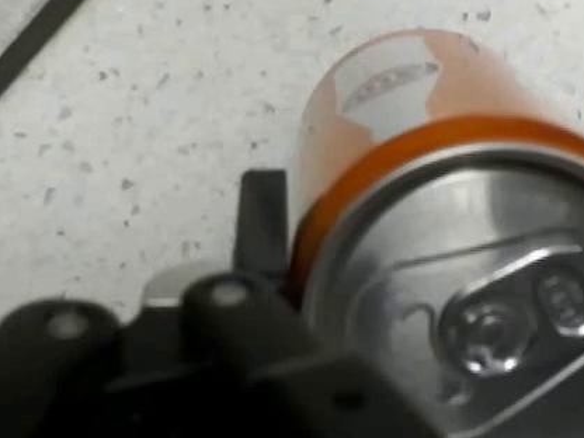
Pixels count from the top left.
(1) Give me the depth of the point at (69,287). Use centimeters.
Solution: 26.4
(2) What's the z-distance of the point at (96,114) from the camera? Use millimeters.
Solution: 254
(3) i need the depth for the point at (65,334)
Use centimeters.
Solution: 11.4
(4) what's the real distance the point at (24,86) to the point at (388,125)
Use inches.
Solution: 4.8
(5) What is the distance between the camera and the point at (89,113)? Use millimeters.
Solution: 253
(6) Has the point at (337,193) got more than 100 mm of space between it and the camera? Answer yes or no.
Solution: yes
